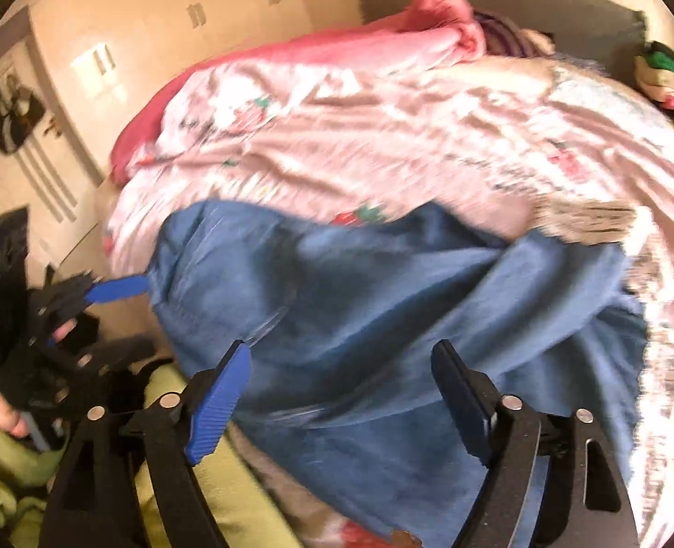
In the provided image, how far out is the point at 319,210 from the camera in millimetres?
281

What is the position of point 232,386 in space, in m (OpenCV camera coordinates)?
(-0.039, 0.042, 0.094)

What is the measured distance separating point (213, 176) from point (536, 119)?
0.537 m

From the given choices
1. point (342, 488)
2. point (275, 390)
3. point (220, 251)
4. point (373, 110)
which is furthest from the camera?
point (373, 110)

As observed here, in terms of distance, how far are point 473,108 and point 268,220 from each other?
37.4cm

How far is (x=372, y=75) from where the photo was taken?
50.1 centimetres

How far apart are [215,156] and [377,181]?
319 millimetres

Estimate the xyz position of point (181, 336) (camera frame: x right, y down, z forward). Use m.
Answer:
(-0.125, 0.050, 0.198)

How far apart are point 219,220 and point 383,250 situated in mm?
156

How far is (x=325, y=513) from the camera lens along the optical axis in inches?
5.14

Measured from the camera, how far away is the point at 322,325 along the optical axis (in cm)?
18.5

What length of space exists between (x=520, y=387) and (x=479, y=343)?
0.037 m

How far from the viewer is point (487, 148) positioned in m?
0.287

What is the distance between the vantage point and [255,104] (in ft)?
1.639

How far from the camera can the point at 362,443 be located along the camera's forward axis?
140 millimetres

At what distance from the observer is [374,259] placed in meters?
0.185

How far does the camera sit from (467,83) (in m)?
0.456

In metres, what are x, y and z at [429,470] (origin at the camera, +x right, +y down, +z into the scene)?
(0.050, 0.107, 0.119)

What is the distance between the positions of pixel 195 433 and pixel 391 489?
0.381 ft

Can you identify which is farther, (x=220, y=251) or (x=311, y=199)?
(x=311, y=199)

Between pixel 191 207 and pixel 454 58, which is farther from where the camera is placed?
pixel 454 58

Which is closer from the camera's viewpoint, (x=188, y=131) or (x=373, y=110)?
(x=373, y=110)

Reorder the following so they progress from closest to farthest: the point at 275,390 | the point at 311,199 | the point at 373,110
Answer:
the point at 275,390
the point at 311,199
the point at 373,110
